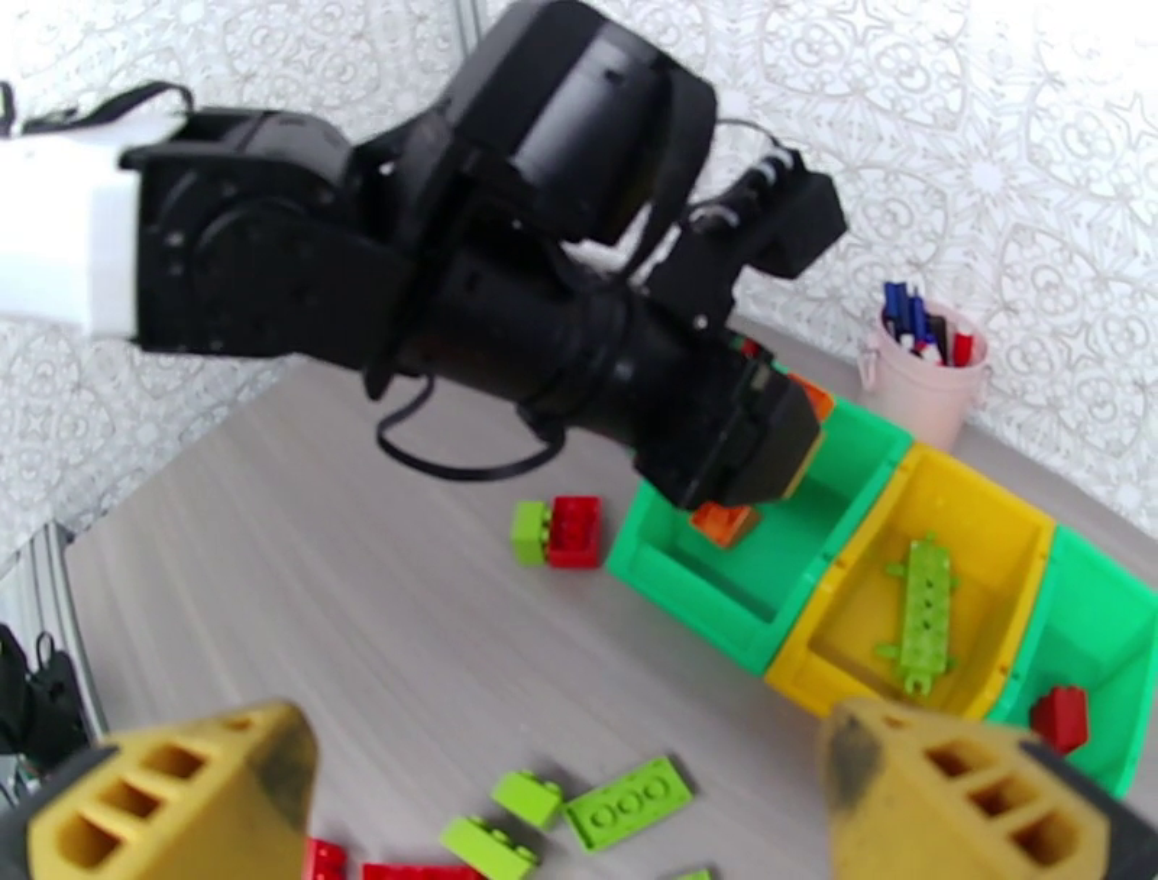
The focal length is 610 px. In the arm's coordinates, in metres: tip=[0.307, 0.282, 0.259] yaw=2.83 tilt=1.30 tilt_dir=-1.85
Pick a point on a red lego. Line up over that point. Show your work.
Red lego: pixel (572, 544)
Where the gripper would land: (635, 873)
Offset right in the picture ≈ -0.029 m
Offset up in the picture ≈ 0.214 m
Picture right, in the arm's axes = (cos(yaw), sin(yaw)) = (cos(2.83), sin(2.83)) = (-0.952, 0.307)
Picture up, in the arm's axes = (-sin(yaw), cos(yaw)) = (-0.307, -0.952)
Move = offset right × picture right + offset up × picture up = -0.029 × (-0.952, 0.307) + 0.214 × (-0.307, -0.952) = (-0.038, -0.213) m
Goal = tip + move = (0.307, 0.282) + (-0.038, -0.213) = (0.269, 0.069) m
Length of the move = √((-0.038)² + (-0.213)²) = 0.216 m
Lined up to begin with (within 0.02 m)? 0.216 ≥ 0.02, so no
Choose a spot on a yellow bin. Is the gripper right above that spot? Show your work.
Yellow bin: pixel (995, 536)
Where the gripper would land: (635, 873)
Offset right in the picture ≈ 0.257 m
Offset up in the picture ≈ 0.159 m
Picture right, in the arm's axes = (cos(yaw), sin(yaw)) = (cos(2.83), sin(2.83)) = (-0.952, 0.307)
Picture up, in the arm's axes = (-sin(yaw), cos(yaw)) = (-0.307, -0.952)
Move = offset right × picture right + offset up × picture up = 0.257 × (-0.952, 0.307) + 0.159 × (-0.307, -0.952) = (-0.293, -0.072) m
Goal = tip + move = (0.307, 0.282) + (-0.293, -0.072) = (0.014, 0.210) m
Length of the move = √((-0.293)² + (-0.072)²) = 0.302 m
Lined up (within 0.02 m)? 0.302 ≥ 0.02, so no
